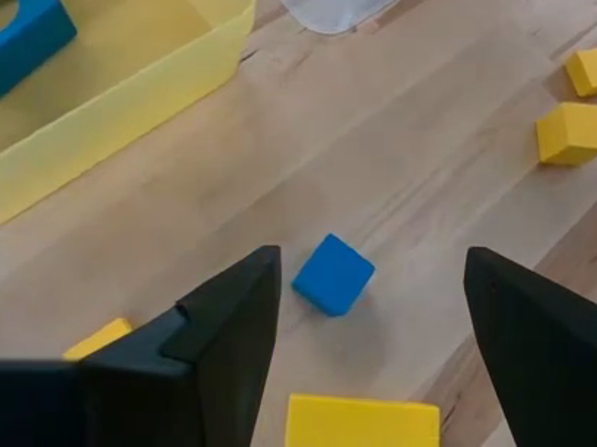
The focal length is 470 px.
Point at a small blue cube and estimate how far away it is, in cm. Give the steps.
Position in the image: (334, 273)
Edge pixels: (308, 258), (357, 297)
Size in pixels = sqrt((357 - 308)^2 + (297 - 258)^2) = 63 px
True size ≈ 3.1 cm
Distance = focal length * true size / size in pixels = 470 * 3.1 / 63 = 23.1 cm
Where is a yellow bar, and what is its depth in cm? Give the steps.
Position in the image: (362, 422)
Edge pixels: (286, 419), (440, 419)
Size in pixels = 440 - 286 = 154 px
True size ≈ 7.6 cm
Distance = focal length * true size / size in pixels = 470 * 7.6 / 154 = 23.2 cm
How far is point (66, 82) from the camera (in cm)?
26.5
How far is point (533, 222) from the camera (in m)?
0.29
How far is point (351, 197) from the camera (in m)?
0.28
